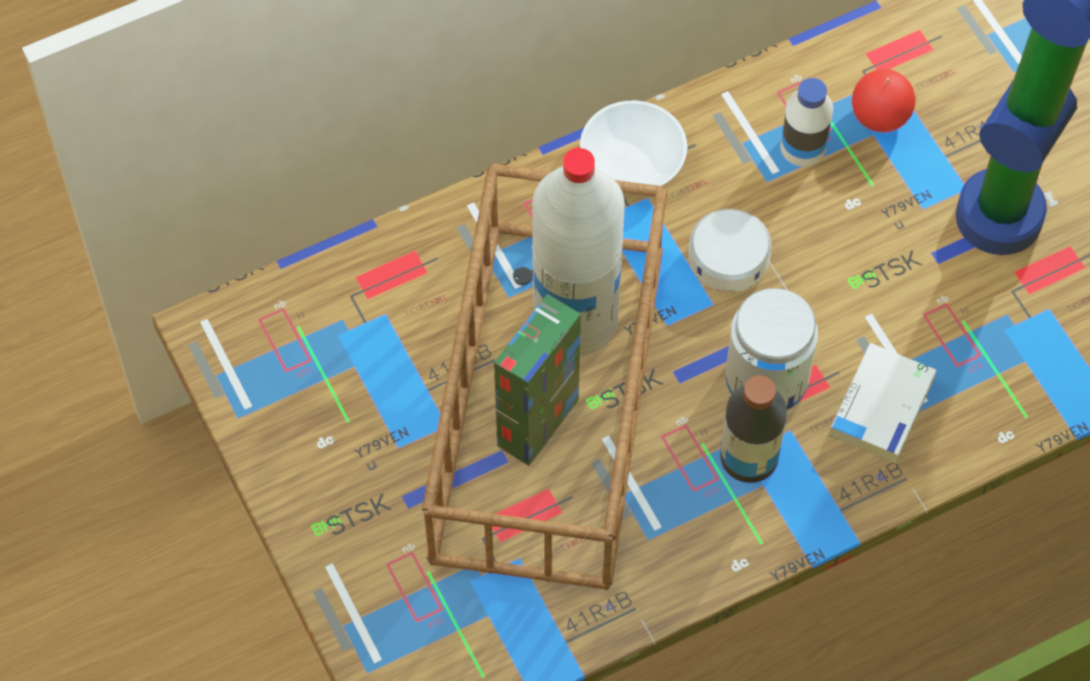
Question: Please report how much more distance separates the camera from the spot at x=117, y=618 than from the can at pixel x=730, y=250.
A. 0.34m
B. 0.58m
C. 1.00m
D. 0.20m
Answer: B. 0.58m

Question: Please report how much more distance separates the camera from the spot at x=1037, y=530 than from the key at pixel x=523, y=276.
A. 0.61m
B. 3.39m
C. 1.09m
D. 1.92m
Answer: A. 0.61m

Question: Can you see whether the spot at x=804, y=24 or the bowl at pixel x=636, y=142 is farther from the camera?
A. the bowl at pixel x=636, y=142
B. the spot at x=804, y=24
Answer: B. the spot at x=804, y=24

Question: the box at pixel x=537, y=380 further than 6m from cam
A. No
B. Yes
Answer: A. No

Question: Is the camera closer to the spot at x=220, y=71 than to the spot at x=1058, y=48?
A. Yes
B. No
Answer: B. No

